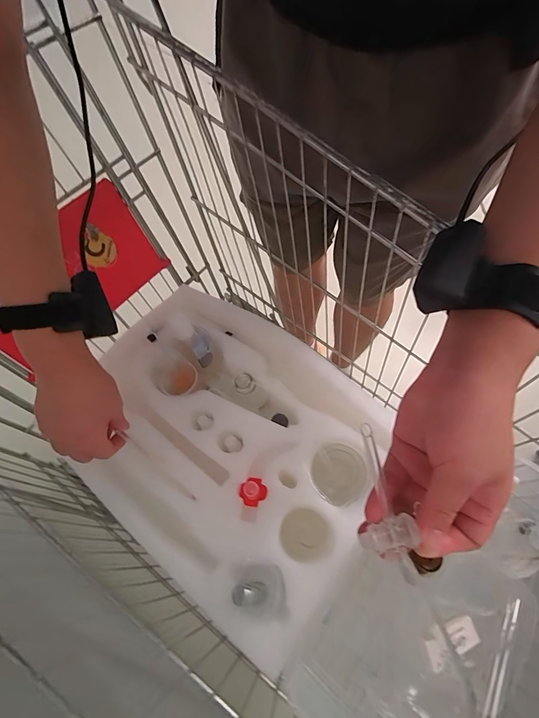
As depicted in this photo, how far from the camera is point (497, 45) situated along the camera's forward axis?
33.0 cm

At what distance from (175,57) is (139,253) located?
0.252 m

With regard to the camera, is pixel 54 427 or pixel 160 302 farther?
pixel 160 302

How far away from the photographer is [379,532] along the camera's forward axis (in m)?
0.228

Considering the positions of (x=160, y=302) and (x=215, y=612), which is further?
(x=160, y=302)

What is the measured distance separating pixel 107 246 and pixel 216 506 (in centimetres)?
39.2

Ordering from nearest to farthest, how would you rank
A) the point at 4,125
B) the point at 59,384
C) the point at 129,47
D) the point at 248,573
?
1. the point at 4,125
2. the point at 59,384
3. the point at 248,573
4. the point at 129,47

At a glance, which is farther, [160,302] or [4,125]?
[160,302]

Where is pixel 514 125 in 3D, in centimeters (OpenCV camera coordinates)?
(26.8, -25.6, 36.9)

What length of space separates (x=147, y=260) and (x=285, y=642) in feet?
1.764

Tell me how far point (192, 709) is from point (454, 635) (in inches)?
17.15

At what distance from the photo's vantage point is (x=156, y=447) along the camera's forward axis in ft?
1.508

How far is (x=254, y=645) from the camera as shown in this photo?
341mm

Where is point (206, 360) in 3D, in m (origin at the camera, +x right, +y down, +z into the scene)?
(-0.100, 0.003, 0.535)

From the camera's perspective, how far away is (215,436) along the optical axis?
458 mm

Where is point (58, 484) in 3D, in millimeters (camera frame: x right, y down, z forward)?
(-320, 190, 511)

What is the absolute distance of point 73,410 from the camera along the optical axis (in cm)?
34.2

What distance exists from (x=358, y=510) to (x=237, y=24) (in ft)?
1.937

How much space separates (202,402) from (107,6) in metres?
0.505

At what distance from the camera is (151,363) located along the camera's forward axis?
1.723 feet

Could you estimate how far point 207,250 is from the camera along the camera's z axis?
0.653m

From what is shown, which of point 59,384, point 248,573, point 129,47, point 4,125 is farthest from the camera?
point 129,47

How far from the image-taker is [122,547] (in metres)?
0.461
